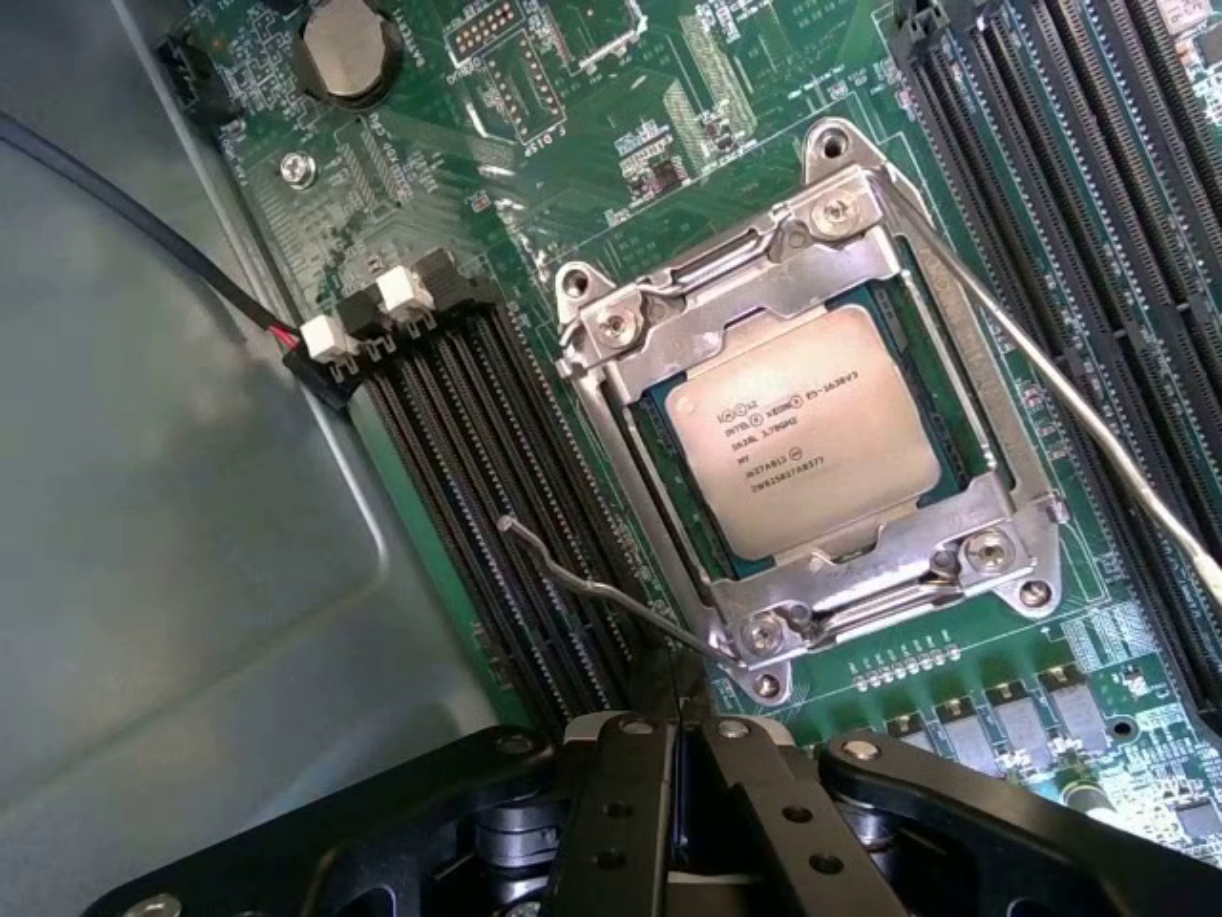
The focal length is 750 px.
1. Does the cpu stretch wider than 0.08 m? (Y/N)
N.
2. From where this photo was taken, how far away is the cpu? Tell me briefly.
I'd say 0.143 m.
